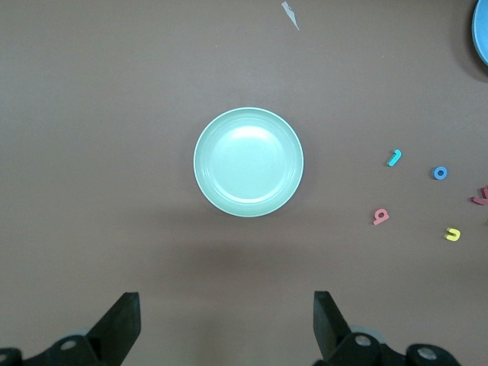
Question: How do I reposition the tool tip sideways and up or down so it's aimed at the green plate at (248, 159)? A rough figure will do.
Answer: 1 inch to the right and 3 inches up

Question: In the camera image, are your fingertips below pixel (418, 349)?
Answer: no

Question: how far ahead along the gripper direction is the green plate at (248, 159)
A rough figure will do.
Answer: about 16 inches

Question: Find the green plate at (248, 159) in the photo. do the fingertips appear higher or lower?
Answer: lower

